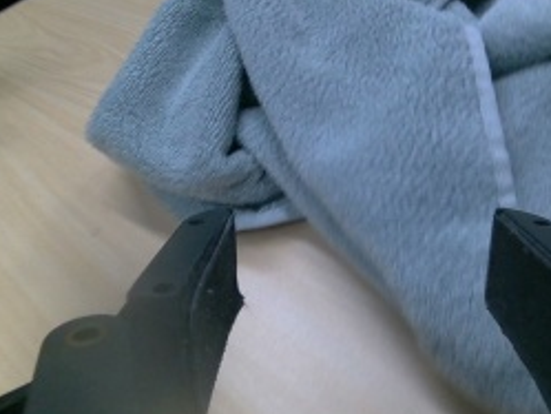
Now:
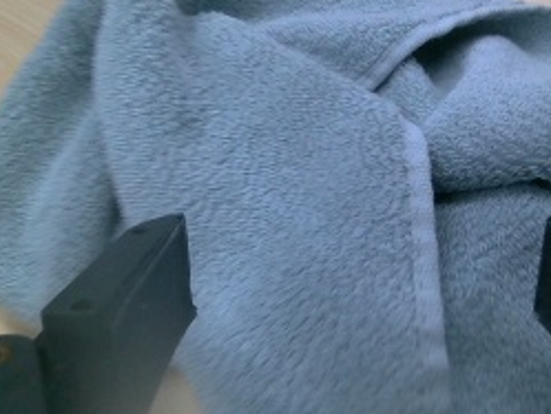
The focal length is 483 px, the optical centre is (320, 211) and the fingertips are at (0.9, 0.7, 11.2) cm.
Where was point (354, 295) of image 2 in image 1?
[437, 122]
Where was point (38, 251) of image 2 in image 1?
[179, 135]
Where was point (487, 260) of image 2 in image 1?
[528, 107]
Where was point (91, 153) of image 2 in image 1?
[224, 59]
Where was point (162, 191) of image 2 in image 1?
[287, 74]
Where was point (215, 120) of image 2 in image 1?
[319, 33]
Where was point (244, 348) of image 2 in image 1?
[366, 156]
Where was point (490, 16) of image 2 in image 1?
out of view
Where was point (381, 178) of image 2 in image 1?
[451, 52]
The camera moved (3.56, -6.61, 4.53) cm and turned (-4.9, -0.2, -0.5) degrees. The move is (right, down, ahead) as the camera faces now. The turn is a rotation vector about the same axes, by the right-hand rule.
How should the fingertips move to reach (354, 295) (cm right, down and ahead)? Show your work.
Match in image 1: (437, 122)
Lens distortion: small
Corrected for the turn = (437, 122) rotated by (4.9, 0.2, 0.5) degrees = (442, 79)
Disparity in y = 79 - 295 = -216 px
Pixels from centre = 79 - 211 = -132 px
Depth = (focal length · move down - pixels from centre · move ahead) / disparity = (483 · (-6.61) - (-132) · 4.53) / (-216) = (-3192.63 - (-597.96)) / (-216) = -2594.67 / (-216) = 12.0 cm
Right of the camera = (x - centre x) · depth / focal length = (354 - 320) · 12.0 / 483 = 0.8 cm
Down from the camera = (y - centre y) · depth / focal length = (295 - 211) · 12.0 / 483 = 2.1 cm
From the fingertips = (right, down, depth) - fingertips = (0.8, 2.1, 12.0) - (0.9, 0.7, 11.2) = (-0.1, 1.4, 0.8) cm
Between the fingers? maybe
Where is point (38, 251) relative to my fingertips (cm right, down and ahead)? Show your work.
Match in image 1: (179, 135)
Lens distortion: small
Corrected for the turn = (179, 135) rotated by (4.9, 0.2, 0.5) degrees = (179, 91)
Disparity in y = 91 - 251 = -160 px
Pixels from centre = 91 - 211 = -120 px
Depth = (focal length · move down - pixels from centre · move ahead) / disparity = (483 · (-6.61) - (-120) · 4.53) / (-160) = (-3192.63 - (-543.6)) / (-160) = -2649.03 / (-160) = 16.6 cm
Right of the camera = (x - centre x) · depth / focal length = (38 - 320) · 16.6 / 483 = -9.7 cm
Down from the camera = (y - centre y) · depth / focal length = (251 - 211) · 16.6 / 483 = 1.4 cm
From the fingertips = (right, down, depth) - fingertips = (-9.7, 1.4, 16.6) - (0.9, 0.7, 11.2) = (-10.6, 0.7, 5.4) cm
Between the fingers? no
